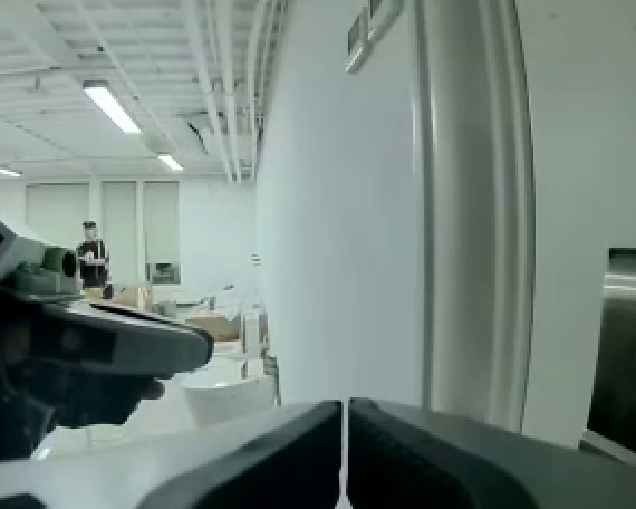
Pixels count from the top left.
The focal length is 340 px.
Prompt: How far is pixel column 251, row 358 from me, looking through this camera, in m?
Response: approximately 2.822 meters

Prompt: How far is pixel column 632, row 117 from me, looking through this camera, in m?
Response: approximately 0.123 meters

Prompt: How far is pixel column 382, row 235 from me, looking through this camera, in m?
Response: approximately 0.455 meters

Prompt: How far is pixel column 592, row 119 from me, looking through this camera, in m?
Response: approximately 0.148 meters

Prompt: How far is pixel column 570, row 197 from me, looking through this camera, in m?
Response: approximately 0.170 meters

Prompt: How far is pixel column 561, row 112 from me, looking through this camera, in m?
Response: approximately 0.170 meters

